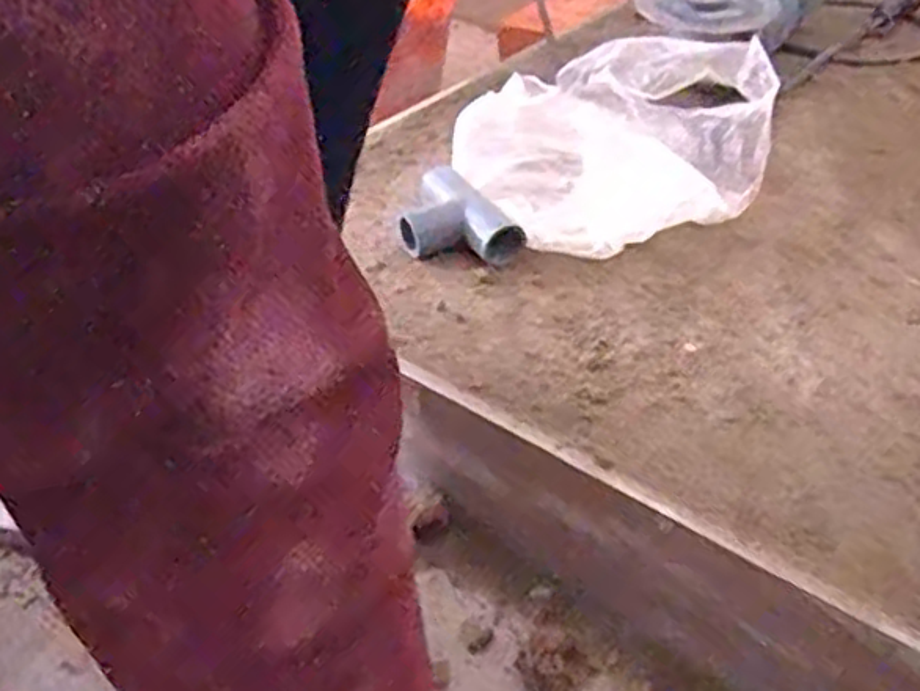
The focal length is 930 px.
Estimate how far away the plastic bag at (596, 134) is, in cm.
58.6
